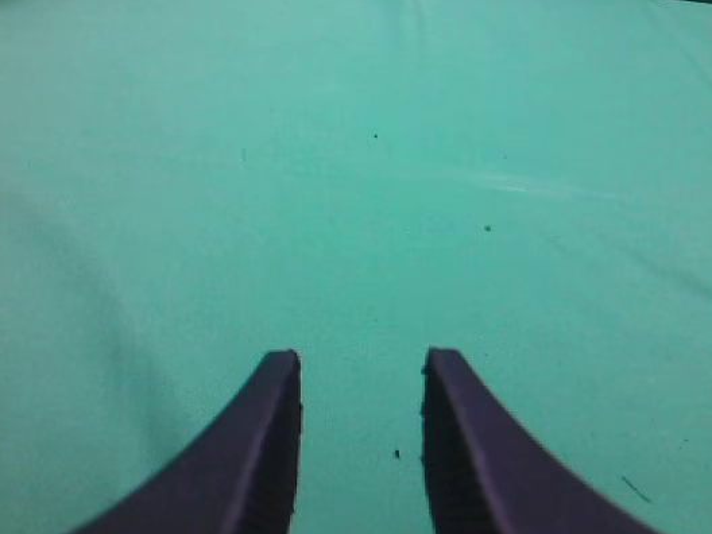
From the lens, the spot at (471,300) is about 318 millimetres away.
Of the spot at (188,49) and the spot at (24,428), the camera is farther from the spot at (188,49).
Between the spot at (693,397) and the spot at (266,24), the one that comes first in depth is the spot at (693,397).
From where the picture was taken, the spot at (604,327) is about 313 millimetres away.
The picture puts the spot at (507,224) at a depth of 361 millimetres.
